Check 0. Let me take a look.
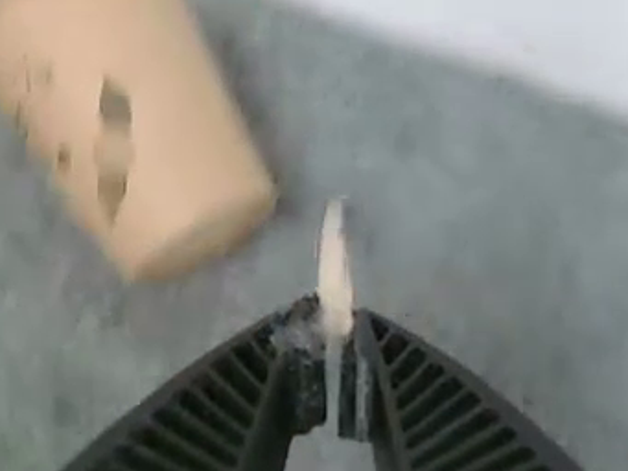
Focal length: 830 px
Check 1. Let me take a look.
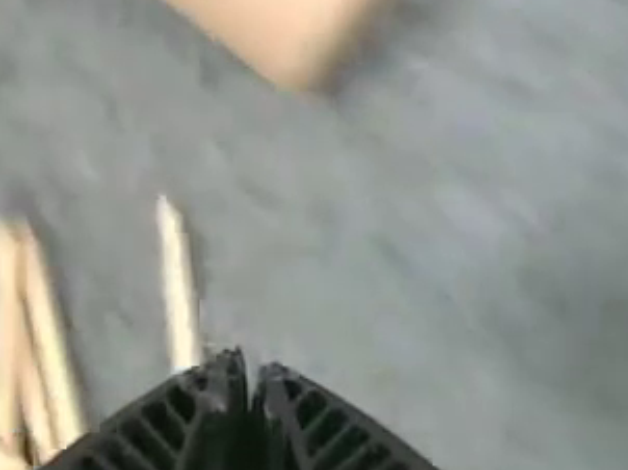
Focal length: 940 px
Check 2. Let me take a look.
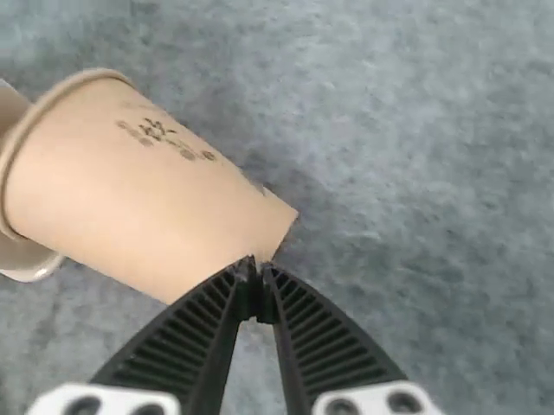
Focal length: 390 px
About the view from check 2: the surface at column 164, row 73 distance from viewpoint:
216 millimetres
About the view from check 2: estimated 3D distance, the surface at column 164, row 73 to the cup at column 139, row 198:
108 millimetres
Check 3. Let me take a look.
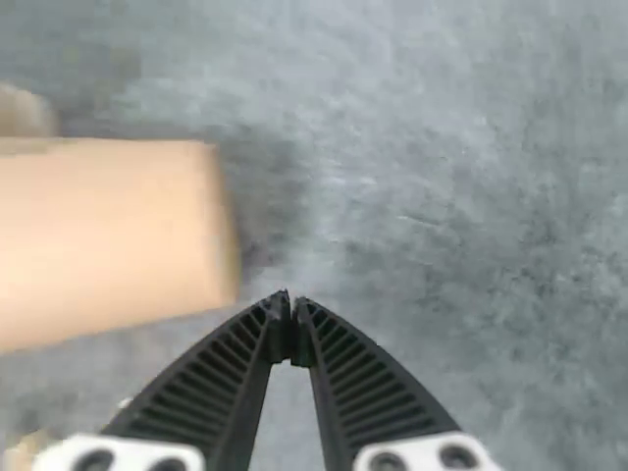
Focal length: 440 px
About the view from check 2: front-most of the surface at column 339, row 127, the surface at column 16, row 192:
The surface at column 16, row 192
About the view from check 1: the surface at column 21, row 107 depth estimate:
263 millimetres
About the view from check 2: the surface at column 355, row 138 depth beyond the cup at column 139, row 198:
56 millimetres
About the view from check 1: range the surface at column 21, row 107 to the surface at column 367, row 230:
103 millimetres
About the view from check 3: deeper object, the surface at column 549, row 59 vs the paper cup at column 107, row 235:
The surface at column 549, row 59
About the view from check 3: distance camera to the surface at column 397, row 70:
185 millimetres
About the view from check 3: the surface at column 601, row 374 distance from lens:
159 millimetres
